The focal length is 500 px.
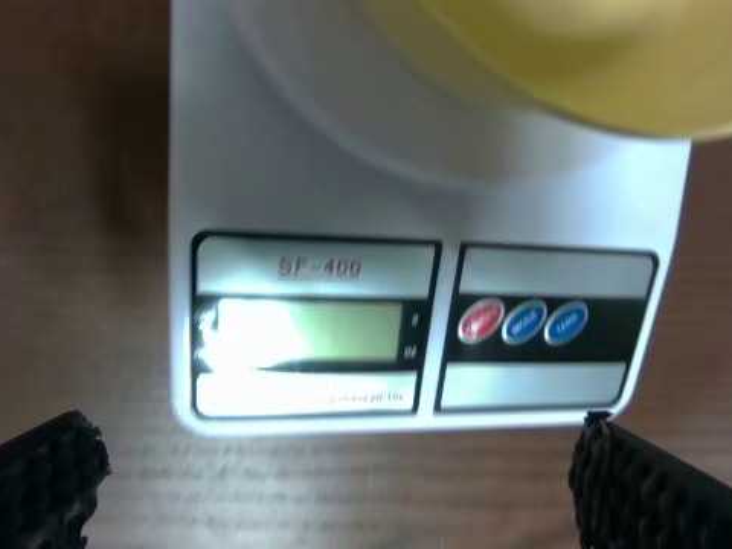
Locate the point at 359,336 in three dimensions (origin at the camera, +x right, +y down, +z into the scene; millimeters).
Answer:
(-2, 18, 144)

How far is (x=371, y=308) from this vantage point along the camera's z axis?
142 mm

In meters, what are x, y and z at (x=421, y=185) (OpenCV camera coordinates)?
(0.015, -0.024, 0.135)

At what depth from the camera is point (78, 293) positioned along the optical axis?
14.1 cm

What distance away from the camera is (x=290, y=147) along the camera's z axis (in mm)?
125

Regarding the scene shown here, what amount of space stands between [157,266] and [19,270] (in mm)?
38

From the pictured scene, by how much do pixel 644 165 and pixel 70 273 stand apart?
172 mm

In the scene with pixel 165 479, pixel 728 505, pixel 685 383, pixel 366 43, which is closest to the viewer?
pixel 728 505

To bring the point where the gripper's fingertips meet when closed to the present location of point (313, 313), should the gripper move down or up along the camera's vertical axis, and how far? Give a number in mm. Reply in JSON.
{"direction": "up", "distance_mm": 23}

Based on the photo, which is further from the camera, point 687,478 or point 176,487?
point 176,487

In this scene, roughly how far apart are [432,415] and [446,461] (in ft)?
0.107

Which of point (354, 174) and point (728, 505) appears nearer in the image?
point (728, 505)

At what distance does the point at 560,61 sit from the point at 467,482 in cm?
14.2

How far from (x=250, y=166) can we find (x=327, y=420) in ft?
0.254

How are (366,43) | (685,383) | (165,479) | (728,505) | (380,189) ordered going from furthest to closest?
(685,383) → (165,479) → (380,189) → (366,43) → (728,505)

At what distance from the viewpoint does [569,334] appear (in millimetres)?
160

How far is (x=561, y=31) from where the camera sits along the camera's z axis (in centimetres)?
11.9

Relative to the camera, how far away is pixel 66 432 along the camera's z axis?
8.3 cm

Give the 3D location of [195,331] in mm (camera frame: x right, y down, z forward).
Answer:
(-46, 15, 132)

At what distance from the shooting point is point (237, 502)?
0.163 meters

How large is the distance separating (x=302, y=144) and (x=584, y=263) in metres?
0.092

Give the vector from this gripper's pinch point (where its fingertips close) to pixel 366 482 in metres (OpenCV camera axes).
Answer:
(0.006, 0.039, 0.078)

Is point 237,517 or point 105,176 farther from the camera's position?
point 237,517

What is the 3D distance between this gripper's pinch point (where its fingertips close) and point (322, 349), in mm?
49

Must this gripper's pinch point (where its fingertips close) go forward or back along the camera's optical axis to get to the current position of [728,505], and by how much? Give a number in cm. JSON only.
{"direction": "back", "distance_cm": 2.8}

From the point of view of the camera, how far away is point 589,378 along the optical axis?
16.7cm

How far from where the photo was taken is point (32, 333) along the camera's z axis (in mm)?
140
